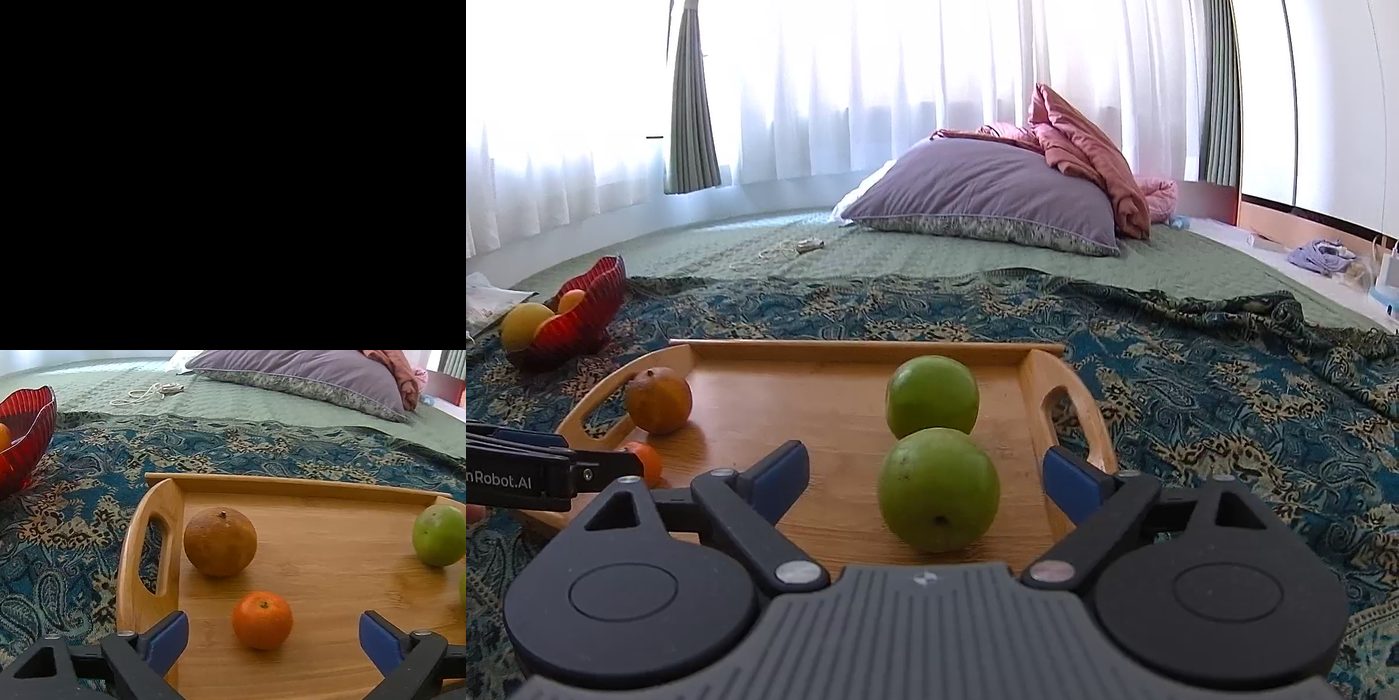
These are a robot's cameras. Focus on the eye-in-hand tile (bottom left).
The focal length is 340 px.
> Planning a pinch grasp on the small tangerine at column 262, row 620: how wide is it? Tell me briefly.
The small tangerine at column 262, row 620: about 0.035 meters.
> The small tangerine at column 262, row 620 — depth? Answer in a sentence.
It's roughly 0.182 meters from the lens.
